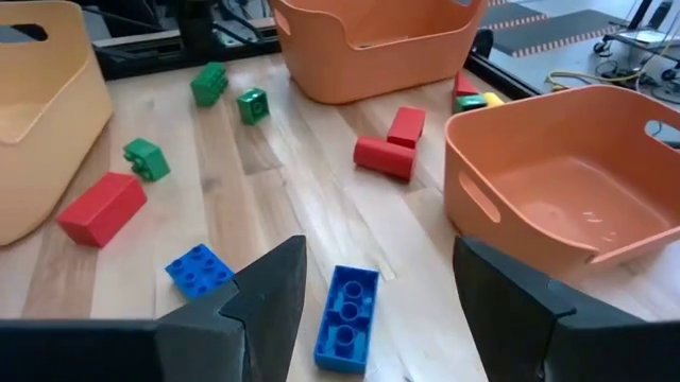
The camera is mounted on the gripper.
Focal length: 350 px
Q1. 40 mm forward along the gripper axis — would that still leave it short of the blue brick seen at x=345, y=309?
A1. Yes.

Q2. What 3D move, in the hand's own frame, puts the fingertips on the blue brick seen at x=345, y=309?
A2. 10 mm left; 96 mm down; 90 mm forward.

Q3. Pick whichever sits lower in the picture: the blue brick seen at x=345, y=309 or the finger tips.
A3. The blue brick seen at x=345, y=309.

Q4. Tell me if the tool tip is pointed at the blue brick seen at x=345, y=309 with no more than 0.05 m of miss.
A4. No.

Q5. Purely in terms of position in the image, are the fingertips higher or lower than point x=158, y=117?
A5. Lower.

